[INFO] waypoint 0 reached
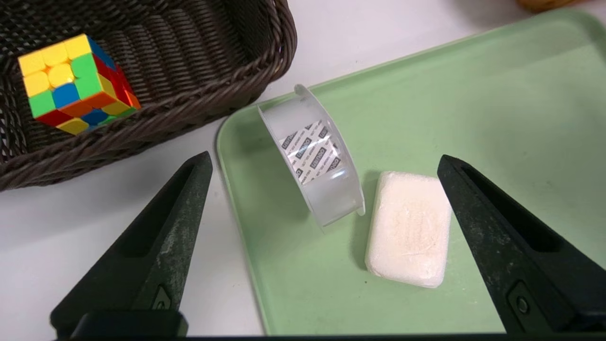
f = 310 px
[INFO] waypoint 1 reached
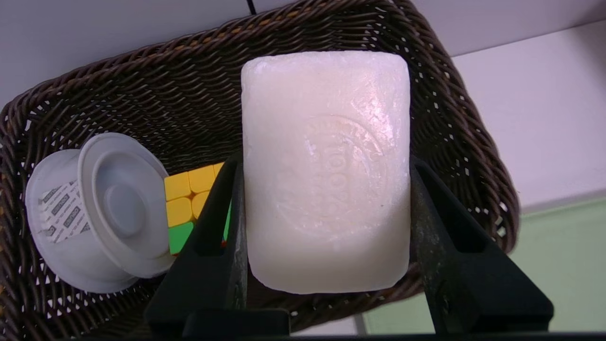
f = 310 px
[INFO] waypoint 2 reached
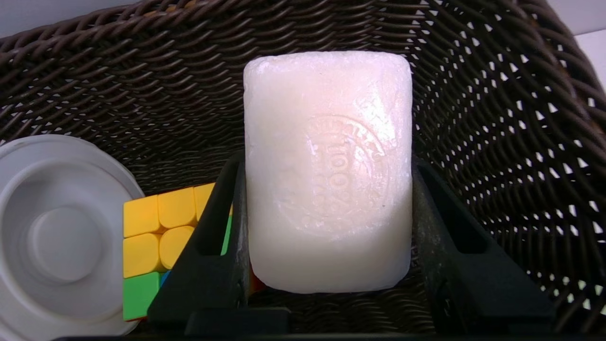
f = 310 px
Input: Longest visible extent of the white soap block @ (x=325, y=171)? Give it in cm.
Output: Approx. 8.7cm.
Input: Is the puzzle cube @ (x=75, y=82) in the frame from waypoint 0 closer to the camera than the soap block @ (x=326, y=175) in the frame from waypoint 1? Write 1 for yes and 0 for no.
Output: 0
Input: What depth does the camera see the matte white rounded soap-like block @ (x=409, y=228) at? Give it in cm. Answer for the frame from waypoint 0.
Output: Approx. 23.6cm.
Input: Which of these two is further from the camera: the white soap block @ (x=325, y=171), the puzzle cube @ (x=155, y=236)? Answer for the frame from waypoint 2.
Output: The puzzle cube.
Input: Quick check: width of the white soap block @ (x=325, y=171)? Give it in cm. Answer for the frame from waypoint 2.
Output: Approx. 6.1cm.
